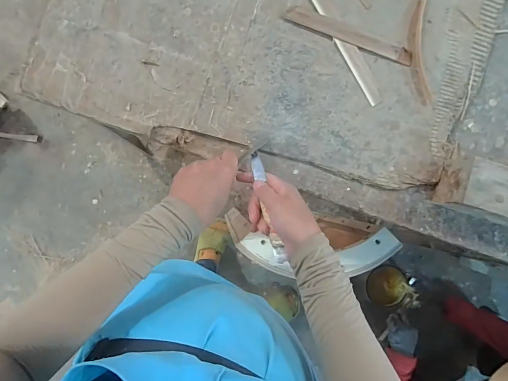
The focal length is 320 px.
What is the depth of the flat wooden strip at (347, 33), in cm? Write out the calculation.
Endpoints: (285, 11), (410, 59)
True size ~ 19.3 cm
Size in the image = sqrt((410 - 285)**2 + (59 - 11)**2) = 134 px
Depth = focal length * true size / size in the image = 320 * 19.3 / 134 = 46.1 cm
